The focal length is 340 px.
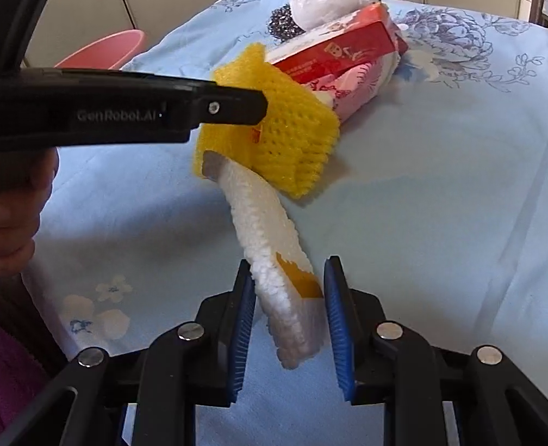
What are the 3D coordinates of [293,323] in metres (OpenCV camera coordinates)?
(0.006, 0.031, 0.102)

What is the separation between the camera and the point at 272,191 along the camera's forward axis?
14.8 centimetres

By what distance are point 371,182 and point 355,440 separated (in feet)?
0.436

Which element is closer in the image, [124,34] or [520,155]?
[520,155]

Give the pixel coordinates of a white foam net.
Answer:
(261, 225)

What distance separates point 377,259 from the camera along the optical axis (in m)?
0.153

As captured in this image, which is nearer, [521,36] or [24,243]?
[24,243]

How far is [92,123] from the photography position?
89 millimetres

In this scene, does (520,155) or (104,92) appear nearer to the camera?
(104,92)

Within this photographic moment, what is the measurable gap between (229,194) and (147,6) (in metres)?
0.812

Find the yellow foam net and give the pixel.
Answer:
(288, 138)

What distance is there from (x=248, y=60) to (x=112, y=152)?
151 mm

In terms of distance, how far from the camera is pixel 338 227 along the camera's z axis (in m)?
0.169

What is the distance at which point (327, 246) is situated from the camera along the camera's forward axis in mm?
163

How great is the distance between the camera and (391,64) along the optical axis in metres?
0.197

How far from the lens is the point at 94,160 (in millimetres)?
246

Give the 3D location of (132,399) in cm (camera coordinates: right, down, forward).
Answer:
(-3.6, 4.5, 7.1)

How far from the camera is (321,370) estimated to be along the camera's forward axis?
12.5 centimetres

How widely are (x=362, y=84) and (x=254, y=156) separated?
3.16 inches
